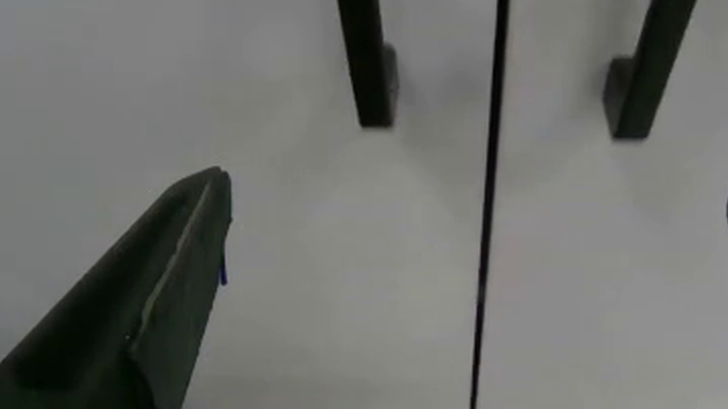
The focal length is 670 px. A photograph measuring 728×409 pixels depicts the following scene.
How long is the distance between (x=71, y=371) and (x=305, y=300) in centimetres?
28.5

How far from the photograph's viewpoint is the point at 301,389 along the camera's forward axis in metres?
0.455

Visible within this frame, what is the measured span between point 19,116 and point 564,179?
0.711ft

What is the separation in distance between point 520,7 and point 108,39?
140 mm

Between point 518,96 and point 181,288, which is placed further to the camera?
point 518,96

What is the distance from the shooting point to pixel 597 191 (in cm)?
26.8

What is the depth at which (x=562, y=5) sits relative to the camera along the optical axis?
20.4 centimetres

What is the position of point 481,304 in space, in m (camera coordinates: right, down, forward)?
(0.064, 0.054, 0.352)

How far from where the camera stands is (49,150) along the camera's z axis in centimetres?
28.7

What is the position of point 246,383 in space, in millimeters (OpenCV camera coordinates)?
(-78, 122, 459)

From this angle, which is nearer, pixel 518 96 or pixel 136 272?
pixel 136 272

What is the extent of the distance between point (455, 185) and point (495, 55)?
0.218 feet

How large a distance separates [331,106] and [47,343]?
0.583ft

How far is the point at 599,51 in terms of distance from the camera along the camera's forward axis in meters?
0.215

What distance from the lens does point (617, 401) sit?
0.426m

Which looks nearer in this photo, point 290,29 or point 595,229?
point 290,29

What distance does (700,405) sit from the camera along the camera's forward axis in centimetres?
41.7

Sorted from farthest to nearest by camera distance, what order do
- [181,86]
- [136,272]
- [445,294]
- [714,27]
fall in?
1. [445,294]
2. [181,86]
3. [714,27]
4. [136,272]

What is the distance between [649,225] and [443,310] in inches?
4.77

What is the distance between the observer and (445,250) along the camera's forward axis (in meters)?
0.313

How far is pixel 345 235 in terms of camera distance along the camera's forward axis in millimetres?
314

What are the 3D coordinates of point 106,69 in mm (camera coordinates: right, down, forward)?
(-91, -48, 248)

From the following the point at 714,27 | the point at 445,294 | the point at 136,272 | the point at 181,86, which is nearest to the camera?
the point at 136,272
